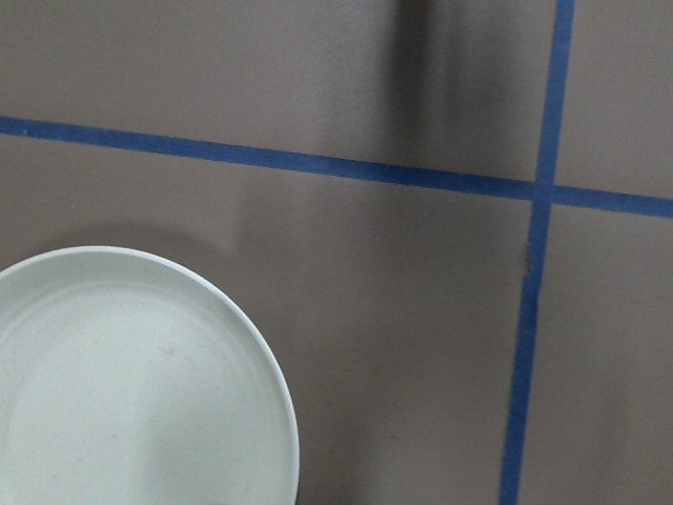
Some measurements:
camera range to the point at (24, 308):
25.4 cm
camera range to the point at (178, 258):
26.8 cm
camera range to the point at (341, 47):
26.6 cm
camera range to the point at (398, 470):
25.8 cm
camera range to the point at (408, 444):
25.8 cm
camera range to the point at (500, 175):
25.9 cm
